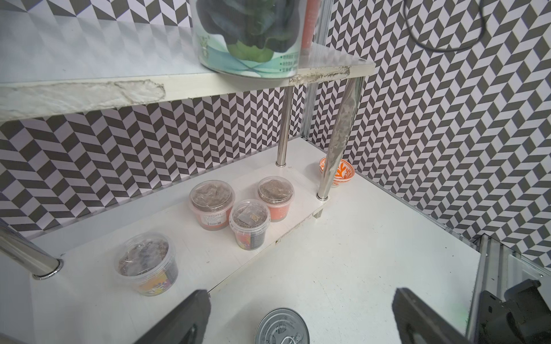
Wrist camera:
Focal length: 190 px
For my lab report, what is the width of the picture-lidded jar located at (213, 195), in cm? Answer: About 7.3 centimeters across.
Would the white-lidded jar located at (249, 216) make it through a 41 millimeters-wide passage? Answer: No.
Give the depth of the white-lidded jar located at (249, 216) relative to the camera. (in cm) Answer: About 33.3 centimeters from the camera.
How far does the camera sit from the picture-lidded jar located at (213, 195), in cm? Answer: That's 35.1 centimeters.
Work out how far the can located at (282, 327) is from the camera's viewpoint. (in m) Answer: Roughly 0.264 meters.
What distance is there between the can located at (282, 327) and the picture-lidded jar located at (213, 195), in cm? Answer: That's roughly 22.6 centimeters.
